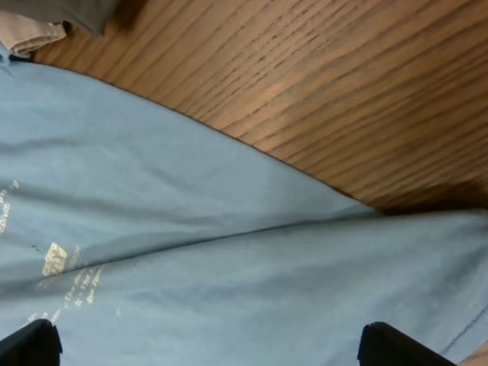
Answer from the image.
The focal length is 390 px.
The gap from the gripper tips to the fabric near (42, 200) is around 26 cm.
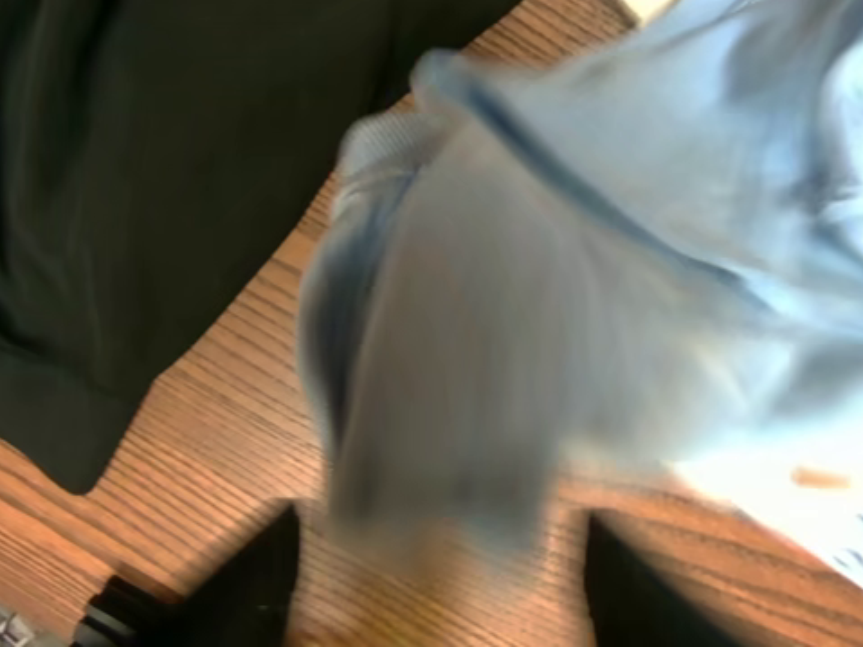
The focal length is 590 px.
The gap from the gripper tips to the black garment near (105, 132) is around 20 cm.
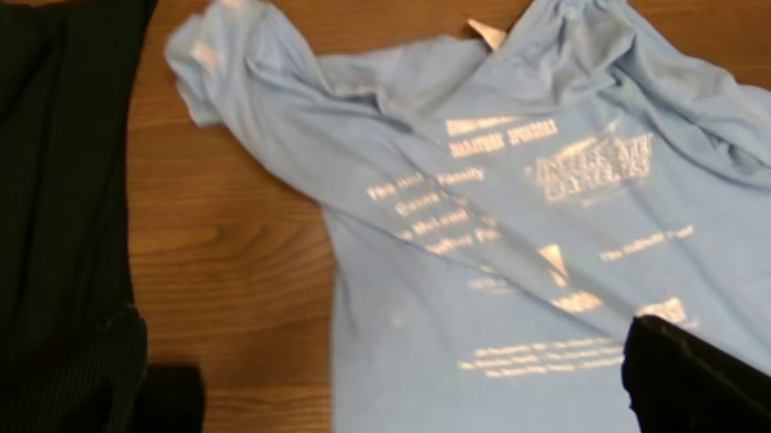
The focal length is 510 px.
The gap from the gripper tips to the fabric near (557, 179) is around 37 cm.
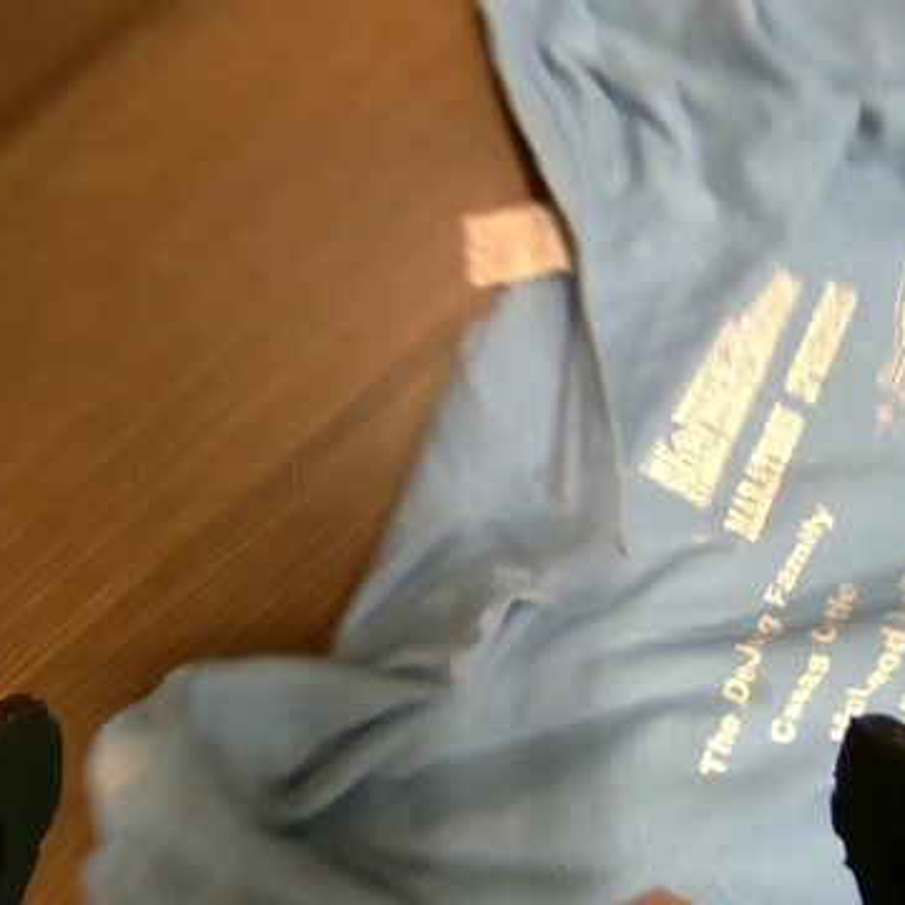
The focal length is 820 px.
The gap from the gripper tips to the fabric near (833, 481) is around 24 cm.
